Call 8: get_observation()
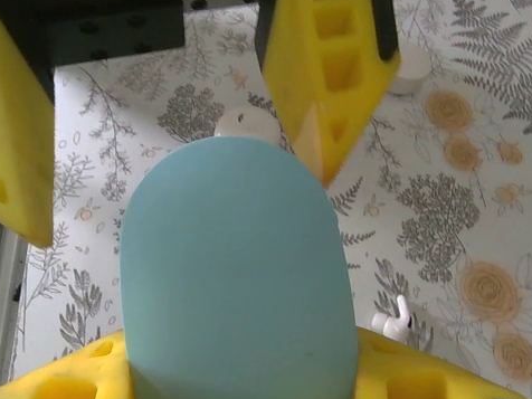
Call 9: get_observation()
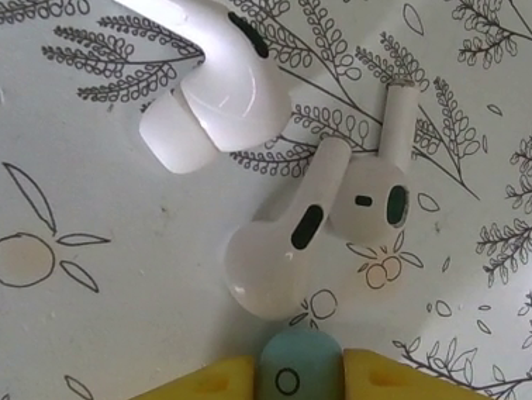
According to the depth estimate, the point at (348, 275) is 4.1 inches from the camera.
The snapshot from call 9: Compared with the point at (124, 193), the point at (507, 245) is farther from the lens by 1.6 inches.
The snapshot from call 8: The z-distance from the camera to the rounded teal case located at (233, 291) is 2.9 inches.
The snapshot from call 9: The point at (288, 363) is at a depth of 3.5 inches.
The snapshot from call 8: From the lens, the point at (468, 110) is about 14.5 inches away.
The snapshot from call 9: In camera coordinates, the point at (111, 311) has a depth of 3.4 inches.
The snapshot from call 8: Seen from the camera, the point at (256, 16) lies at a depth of 15.4 inches.
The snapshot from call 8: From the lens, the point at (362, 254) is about 12.1 inches away.
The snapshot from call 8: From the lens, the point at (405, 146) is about 13.6 inches away.
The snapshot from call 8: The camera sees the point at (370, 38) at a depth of 4.4 inches.
